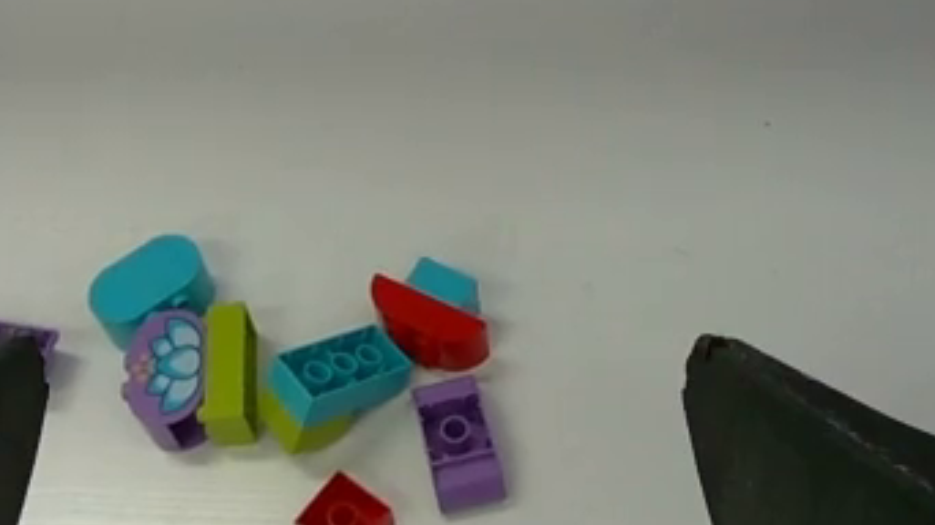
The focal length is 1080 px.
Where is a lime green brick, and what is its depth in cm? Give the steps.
Location: (231, 370)
Edge pixels: (226, 304), (226, 444)
Apparent span = 444 - 304 = 140 px
Physical span ≈ 6.8 cm
Depth = focal length * physical span / apparent span = 1080 * 6.8 / 140 = 52.5 cm
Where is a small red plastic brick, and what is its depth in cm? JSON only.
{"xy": [345, 520], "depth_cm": 48.6}
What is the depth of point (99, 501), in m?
0.520
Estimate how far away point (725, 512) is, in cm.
13.3
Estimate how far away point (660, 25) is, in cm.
65.6
